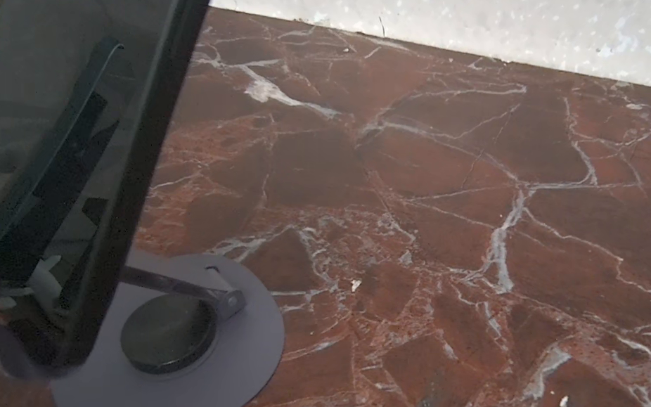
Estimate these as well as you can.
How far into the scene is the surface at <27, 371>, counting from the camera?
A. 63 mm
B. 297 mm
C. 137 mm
C.
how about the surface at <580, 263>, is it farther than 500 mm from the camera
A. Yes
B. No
B.
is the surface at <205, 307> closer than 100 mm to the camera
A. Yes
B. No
B.
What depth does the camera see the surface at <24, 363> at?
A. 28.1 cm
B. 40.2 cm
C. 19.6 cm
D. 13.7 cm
D.
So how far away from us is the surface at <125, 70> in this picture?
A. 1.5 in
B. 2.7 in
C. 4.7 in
C.
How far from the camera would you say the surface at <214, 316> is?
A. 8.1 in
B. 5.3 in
A.
